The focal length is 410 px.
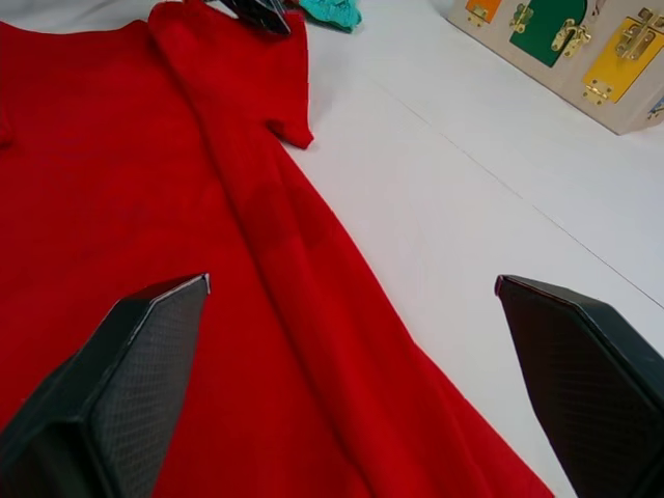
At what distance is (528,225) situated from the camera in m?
0.289

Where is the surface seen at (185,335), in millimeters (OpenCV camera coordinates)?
(-31, 19, 86)

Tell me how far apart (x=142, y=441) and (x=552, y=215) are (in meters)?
0.315

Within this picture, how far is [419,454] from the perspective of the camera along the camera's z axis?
159 millimetres

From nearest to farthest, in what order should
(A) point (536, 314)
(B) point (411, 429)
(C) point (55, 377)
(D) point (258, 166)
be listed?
(C) point (55, 377), (A) point (536, 314), (B) point (411, 429), (D) point (258, 166)

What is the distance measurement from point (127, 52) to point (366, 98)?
196 mm

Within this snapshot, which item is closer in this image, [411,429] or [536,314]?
[536,314]

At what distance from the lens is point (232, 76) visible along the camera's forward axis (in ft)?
0.980

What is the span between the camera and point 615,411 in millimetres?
61

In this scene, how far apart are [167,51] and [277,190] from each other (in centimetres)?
15.4

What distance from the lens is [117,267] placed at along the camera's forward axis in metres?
0.186

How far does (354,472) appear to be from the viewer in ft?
0.498

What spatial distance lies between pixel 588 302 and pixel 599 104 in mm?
500

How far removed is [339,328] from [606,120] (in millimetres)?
449

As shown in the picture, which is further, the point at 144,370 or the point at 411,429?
the point at 411,429

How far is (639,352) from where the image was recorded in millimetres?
62

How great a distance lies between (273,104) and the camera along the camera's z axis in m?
0.294

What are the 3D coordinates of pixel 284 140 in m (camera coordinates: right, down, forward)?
(-0.035, -0.075, 0.290)

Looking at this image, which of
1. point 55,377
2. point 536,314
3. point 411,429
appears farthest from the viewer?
point 411,429

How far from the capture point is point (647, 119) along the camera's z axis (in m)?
0.467

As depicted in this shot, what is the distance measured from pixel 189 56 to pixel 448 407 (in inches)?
11.35

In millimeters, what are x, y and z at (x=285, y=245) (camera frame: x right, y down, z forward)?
(-24, 0, 210)

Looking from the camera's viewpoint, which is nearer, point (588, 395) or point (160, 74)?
point (588, 395)
